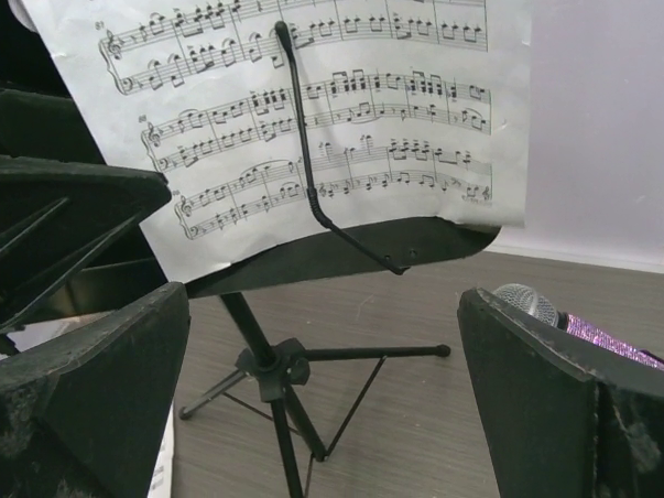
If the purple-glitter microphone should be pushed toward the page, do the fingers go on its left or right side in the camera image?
Right

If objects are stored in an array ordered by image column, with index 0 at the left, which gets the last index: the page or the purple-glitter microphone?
The purple-glitter microphone

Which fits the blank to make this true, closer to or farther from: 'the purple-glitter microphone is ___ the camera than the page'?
Farther from

